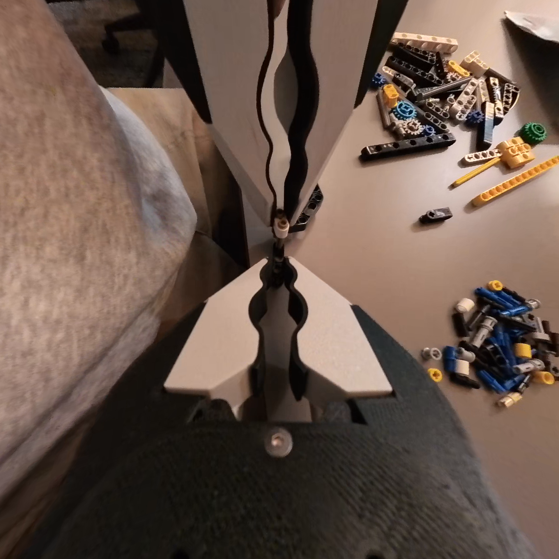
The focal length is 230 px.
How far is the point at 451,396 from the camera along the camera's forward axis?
0.482ft

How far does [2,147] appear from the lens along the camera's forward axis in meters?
0.09

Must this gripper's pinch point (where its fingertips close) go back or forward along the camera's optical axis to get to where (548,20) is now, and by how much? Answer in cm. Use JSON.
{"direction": "forward", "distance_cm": 11.8}

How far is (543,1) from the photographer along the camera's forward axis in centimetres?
29.2

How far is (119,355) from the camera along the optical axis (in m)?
0.12

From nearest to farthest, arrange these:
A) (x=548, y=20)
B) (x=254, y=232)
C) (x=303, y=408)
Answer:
1. (x=303, y=408)
2. (x=254, y=232)
3. (x=548, y=20)

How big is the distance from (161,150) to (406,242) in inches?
7.56

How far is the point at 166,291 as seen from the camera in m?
0.14

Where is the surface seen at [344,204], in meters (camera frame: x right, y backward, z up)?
(0.049, -0.177, 0.057)

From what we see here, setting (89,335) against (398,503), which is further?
(89,335)

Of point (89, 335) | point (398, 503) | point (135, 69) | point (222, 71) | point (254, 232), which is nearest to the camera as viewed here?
point (398, 503)

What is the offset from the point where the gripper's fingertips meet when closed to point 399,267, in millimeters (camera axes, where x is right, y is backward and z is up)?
(85, -15, -6)

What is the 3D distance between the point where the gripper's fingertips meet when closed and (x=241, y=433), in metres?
0.11

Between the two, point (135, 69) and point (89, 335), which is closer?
point (89, 335)

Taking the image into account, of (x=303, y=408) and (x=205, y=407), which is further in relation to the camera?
(x=303, y=408)

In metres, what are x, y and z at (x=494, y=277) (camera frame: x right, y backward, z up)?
(0.160, -0.175, 0.002)

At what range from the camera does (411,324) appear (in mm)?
157

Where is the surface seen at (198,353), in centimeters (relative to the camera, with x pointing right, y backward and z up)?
(-2.6, -7.4, -2.3)

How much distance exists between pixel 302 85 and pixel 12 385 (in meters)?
0.16

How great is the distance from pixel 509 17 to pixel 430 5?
91 millimetres

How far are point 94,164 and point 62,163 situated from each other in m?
0.01

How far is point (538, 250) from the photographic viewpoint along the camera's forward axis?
0.19 meters

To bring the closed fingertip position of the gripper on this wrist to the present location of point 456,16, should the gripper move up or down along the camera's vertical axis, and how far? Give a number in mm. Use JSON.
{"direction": "up", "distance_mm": 279}

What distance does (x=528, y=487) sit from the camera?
137 mm

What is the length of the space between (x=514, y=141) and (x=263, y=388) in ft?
0.97

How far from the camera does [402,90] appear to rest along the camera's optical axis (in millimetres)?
212

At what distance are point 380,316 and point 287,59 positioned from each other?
0.15m
